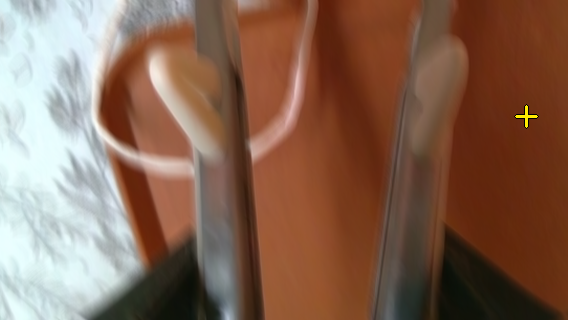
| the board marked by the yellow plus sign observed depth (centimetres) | 22.8 |
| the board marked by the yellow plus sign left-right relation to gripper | right |
